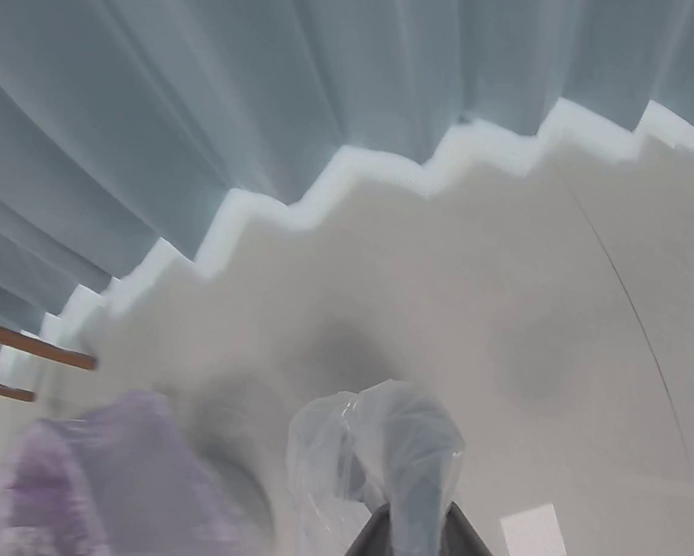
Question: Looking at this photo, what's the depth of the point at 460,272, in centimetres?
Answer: Looks like 39.1 cm.

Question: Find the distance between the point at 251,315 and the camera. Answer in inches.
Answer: Maybe 18.4 in.

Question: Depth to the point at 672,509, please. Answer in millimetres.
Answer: Close to 161 mm.

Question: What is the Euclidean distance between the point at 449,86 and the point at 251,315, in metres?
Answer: Roughly 0.436 m.

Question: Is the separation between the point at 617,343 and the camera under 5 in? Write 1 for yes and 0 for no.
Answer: 0

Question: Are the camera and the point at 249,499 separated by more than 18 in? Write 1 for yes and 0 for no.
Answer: 0

